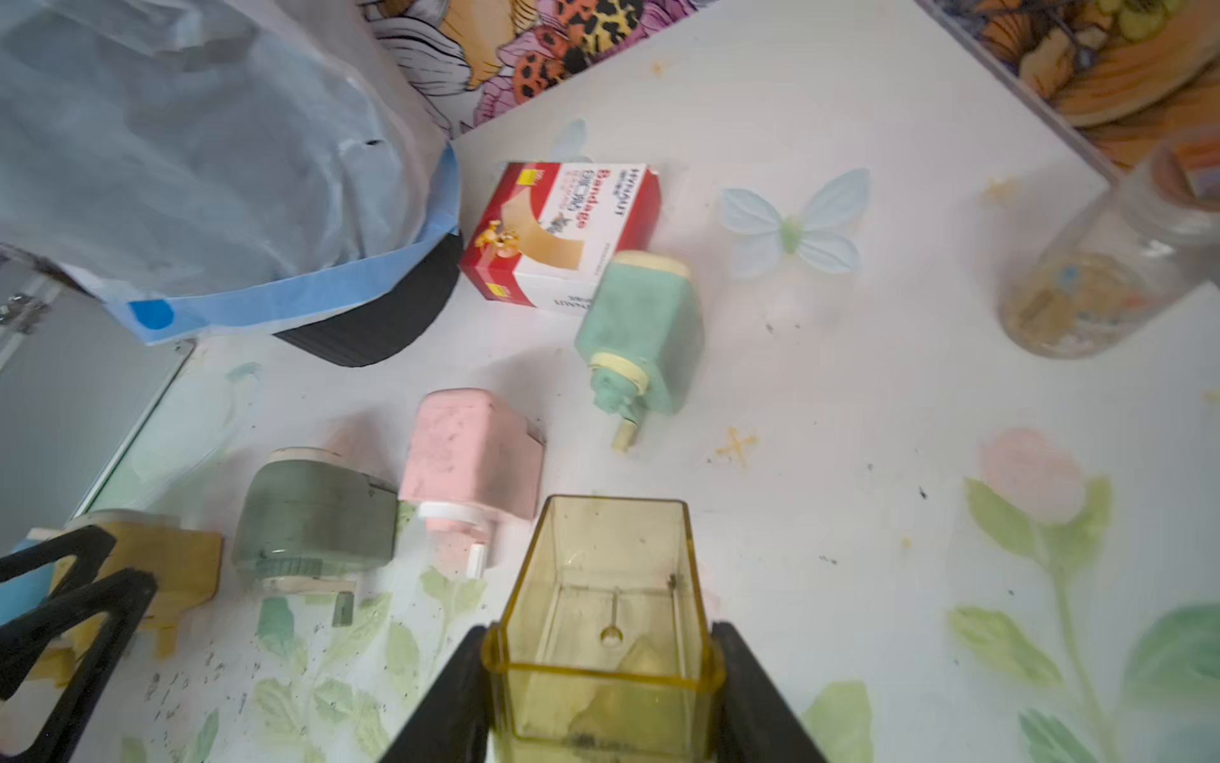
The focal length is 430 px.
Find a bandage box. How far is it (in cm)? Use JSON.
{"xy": [565, 215], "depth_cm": 32.1}
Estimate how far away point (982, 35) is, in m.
0.366
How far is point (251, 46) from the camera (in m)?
0.194
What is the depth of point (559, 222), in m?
0.321
